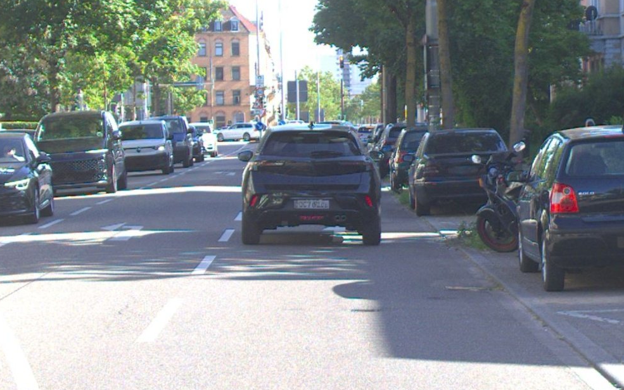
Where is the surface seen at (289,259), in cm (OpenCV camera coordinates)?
(-25, 72, 2445)

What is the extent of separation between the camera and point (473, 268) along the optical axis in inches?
912

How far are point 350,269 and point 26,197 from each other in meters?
12.5

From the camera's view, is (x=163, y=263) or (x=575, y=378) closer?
(x=575, y=378)

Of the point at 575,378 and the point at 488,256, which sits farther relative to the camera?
the point at 488,256

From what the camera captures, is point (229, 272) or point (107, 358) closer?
point (107, 358)

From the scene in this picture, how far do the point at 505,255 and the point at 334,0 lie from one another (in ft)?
153

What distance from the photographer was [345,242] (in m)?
27.6

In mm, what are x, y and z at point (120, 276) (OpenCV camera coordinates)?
(-1880, 790, 21293)

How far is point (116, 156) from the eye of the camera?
49882mm

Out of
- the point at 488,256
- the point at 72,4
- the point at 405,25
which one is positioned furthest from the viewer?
the point at 405,25

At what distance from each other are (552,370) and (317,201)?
512 inches

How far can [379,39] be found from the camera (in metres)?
70.2

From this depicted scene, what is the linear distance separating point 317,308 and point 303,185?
8650 millimetres

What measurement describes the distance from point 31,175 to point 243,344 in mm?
19944

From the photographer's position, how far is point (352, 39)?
232 ft

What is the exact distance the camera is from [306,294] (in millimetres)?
19425

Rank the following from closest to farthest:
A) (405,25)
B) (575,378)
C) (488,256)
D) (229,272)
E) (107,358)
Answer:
(575,378), (107,358), (229,272), (488,256), (405,25)

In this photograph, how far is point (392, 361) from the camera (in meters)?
14.1

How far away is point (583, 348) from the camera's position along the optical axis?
1482 centimetres

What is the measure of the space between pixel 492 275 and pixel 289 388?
946 cm

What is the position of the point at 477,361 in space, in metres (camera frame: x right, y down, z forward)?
(1.08, 1.08, 14.16)

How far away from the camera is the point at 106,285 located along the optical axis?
20.2 metres
